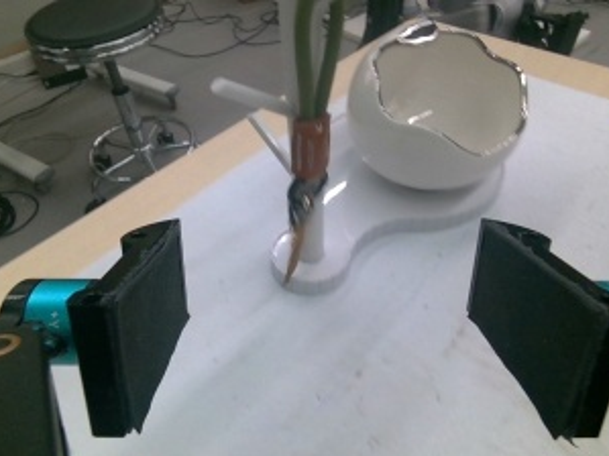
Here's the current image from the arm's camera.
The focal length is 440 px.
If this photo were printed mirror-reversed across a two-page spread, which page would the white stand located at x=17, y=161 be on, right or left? right
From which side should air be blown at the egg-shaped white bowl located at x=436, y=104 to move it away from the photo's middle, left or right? left
